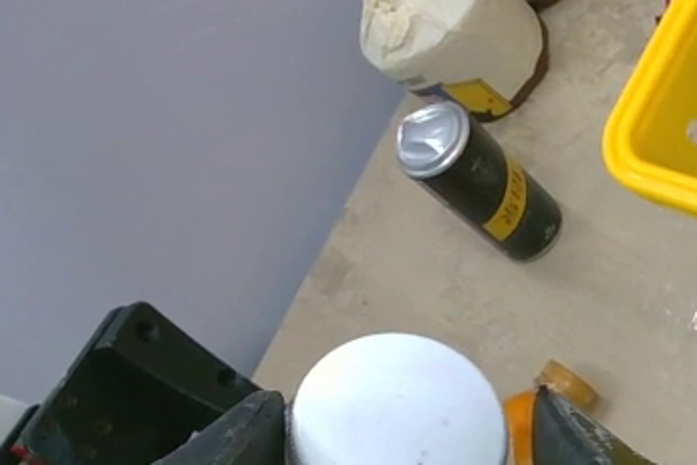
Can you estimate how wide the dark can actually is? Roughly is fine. 2 in
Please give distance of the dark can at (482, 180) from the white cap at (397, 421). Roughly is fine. 16 in
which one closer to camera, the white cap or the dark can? The white cap
